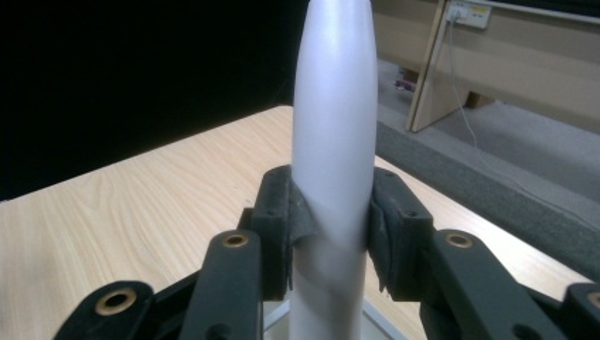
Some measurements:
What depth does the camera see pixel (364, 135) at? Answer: Approx. 0.09 m
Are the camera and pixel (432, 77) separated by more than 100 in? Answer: No
